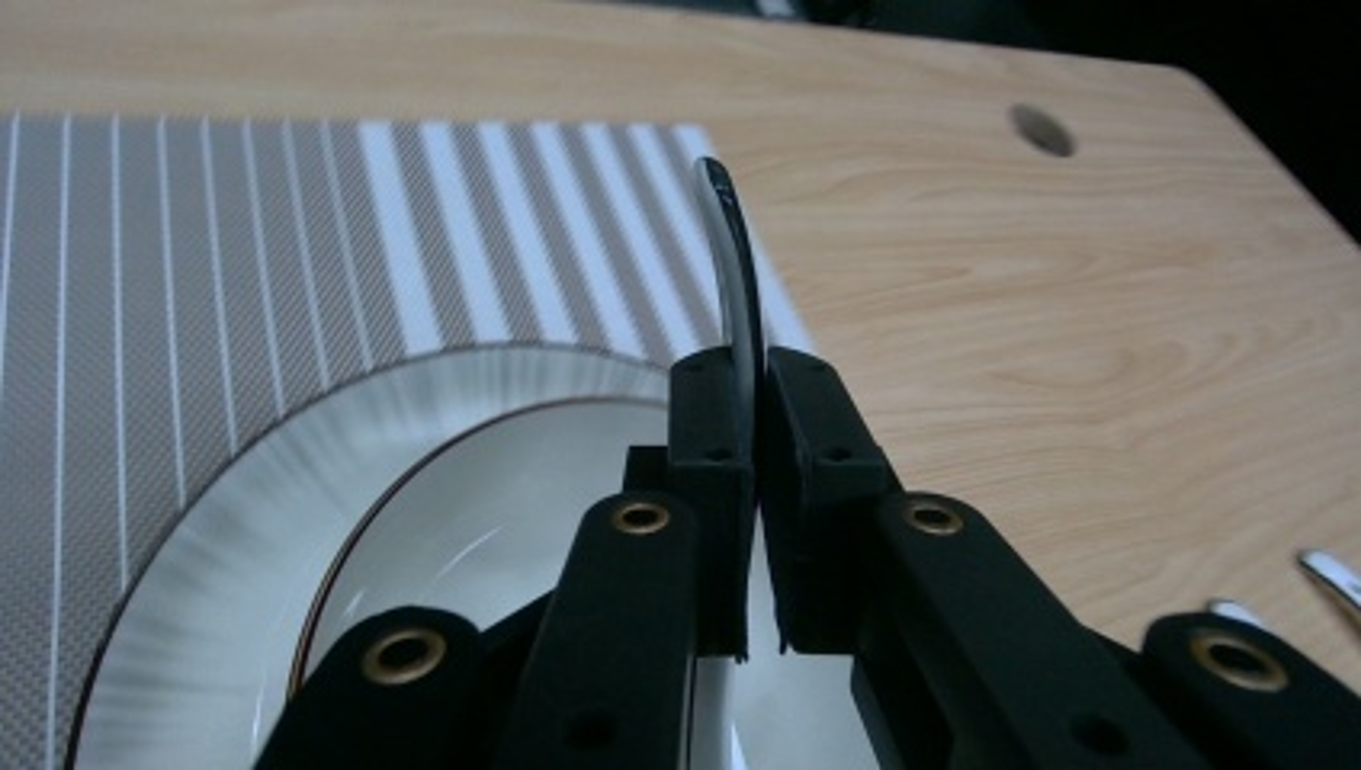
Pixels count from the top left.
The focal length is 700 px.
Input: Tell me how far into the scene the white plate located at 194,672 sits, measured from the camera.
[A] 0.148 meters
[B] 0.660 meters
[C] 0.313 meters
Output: [A]
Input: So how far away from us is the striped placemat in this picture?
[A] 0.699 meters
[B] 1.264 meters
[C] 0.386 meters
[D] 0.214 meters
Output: [D]
